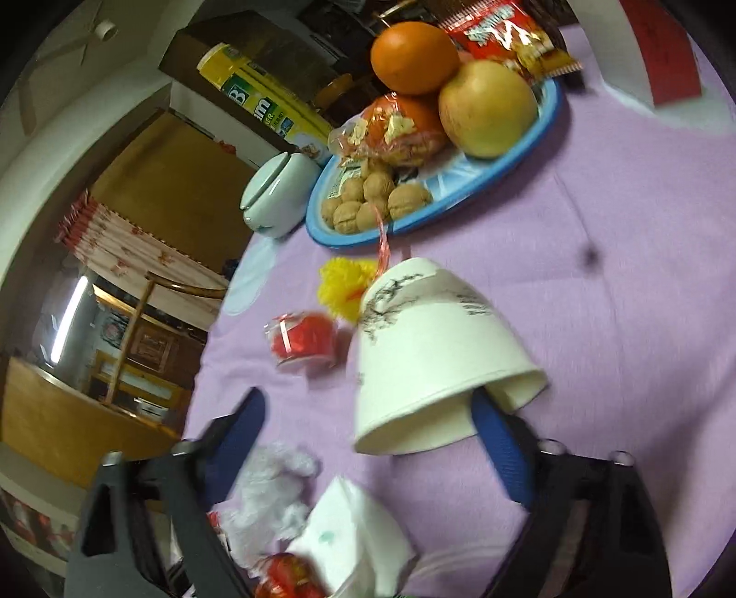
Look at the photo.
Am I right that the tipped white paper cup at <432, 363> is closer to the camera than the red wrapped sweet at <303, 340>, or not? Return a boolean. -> true
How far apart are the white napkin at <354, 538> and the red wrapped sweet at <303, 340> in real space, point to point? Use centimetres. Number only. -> 12.6
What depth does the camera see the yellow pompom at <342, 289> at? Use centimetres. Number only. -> 16.9
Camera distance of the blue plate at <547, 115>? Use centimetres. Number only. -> 12.8
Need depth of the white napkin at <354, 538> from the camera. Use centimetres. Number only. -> 11.8
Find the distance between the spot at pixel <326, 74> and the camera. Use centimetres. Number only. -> 212.7
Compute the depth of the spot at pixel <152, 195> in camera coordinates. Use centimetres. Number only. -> 137.5
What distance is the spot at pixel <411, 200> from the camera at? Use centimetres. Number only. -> 18.5
